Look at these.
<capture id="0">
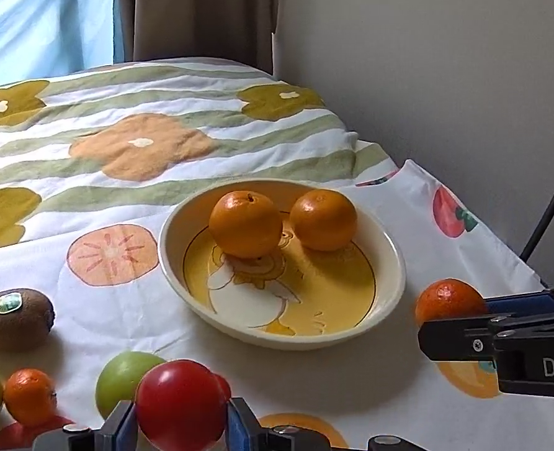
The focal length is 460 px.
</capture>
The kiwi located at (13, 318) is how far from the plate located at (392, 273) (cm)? 29.3 cm.
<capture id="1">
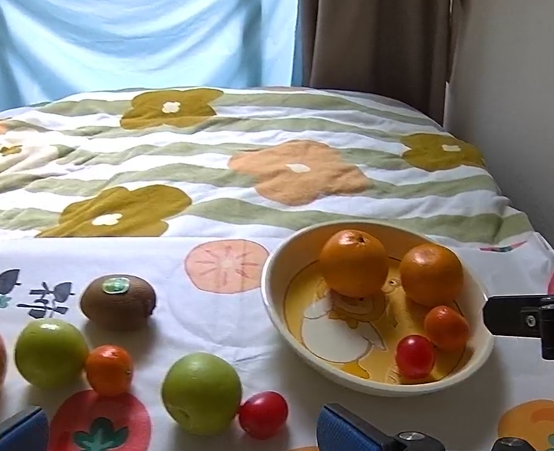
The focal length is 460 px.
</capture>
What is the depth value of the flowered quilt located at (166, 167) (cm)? 94.3 cm.
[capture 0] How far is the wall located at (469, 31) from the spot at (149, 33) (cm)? 99.4 cm.
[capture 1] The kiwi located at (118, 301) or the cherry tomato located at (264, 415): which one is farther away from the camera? The kiwi.
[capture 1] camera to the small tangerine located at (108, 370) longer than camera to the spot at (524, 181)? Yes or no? No.
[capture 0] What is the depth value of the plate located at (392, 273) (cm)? 37.4 cm.
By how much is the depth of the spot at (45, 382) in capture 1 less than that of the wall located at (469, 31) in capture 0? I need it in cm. 59.7 cm.
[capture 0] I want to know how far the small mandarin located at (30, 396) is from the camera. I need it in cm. 23.3 cm.
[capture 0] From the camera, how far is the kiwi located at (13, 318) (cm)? 27.3 cm.
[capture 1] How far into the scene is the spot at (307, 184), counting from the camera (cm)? 93.7 cm.
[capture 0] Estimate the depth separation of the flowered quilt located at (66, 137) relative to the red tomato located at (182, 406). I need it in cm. 78.8 cm.
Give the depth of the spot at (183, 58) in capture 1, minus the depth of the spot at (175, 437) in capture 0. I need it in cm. 145.6 cm.
